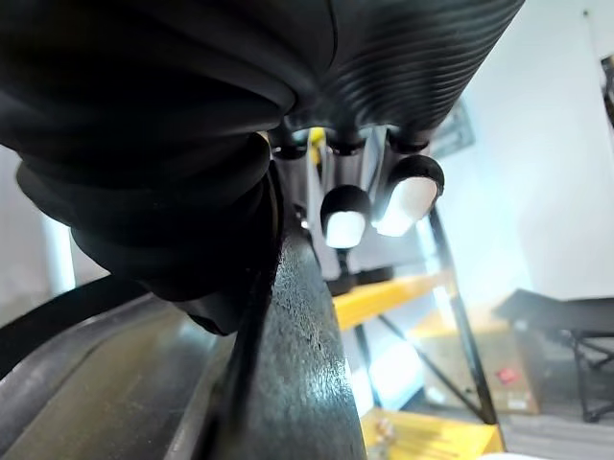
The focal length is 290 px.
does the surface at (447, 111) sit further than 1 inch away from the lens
Yes
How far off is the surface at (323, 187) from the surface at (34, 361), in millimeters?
208
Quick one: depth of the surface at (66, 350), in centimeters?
18.1
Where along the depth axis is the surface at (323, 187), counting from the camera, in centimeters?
12.2
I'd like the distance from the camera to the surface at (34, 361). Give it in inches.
7.0
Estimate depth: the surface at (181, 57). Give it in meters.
0.047
